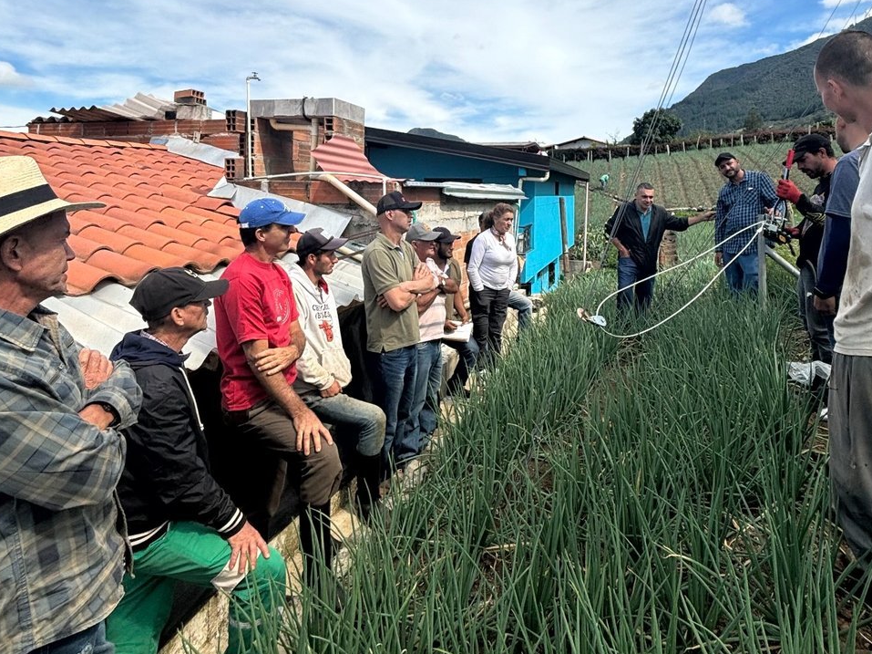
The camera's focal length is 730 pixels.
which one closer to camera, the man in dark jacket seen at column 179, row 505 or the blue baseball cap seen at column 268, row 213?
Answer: Looks like the man in dark jacket.
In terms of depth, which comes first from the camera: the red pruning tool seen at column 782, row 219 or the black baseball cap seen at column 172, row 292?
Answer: The black baseball cap sits closer.
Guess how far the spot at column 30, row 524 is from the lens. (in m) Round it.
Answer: 1.6 metres or so.
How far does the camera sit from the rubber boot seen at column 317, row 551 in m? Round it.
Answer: Around 2.0 metres.
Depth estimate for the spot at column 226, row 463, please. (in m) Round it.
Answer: Maybe 3.3 metres.
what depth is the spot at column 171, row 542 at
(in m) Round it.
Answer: Roughly 2.0 metres.
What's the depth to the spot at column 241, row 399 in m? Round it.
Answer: 2.8 metres or so.
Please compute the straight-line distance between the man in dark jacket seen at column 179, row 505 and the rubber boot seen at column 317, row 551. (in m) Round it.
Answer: About 0.4 metres.
